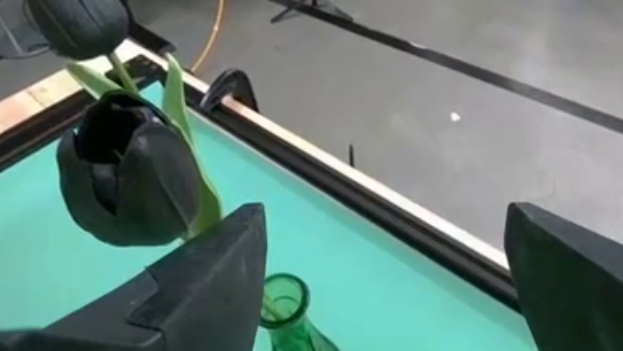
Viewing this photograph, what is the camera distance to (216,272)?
0.246 ft

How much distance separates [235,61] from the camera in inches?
91.53

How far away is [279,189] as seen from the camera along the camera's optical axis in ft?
1.830

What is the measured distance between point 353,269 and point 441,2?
2.278 metres

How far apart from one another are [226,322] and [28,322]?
483 mm

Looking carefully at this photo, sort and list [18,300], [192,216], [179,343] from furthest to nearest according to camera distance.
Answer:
[18,300] → [192,216] → [179,343]

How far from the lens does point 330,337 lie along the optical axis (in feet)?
1.424

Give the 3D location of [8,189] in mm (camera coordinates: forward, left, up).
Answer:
(610, 337, -14)

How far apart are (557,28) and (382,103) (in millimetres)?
915

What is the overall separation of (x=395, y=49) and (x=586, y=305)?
7.404ft

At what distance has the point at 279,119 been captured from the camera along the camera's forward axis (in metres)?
1.994

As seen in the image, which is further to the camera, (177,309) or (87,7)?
(87,7)

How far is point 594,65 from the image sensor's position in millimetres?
1977

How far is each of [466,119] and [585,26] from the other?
0.841 m

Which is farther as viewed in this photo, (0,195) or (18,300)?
(0,195)

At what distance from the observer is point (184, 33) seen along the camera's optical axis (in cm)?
258.2

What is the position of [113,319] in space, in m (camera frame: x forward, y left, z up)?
(0.063, 0.023, -0.016)

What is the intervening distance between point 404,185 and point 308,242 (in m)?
1.209

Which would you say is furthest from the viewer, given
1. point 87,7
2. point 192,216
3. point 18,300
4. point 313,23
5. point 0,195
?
point 313,23

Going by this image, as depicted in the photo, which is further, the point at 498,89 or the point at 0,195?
the point at 498,89

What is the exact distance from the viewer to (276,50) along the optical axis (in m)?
2.348

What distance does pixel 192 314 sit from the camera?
0.067 meters

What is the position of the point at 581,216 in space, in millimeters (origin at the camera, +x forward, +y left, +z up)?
(1506, -801, -122)
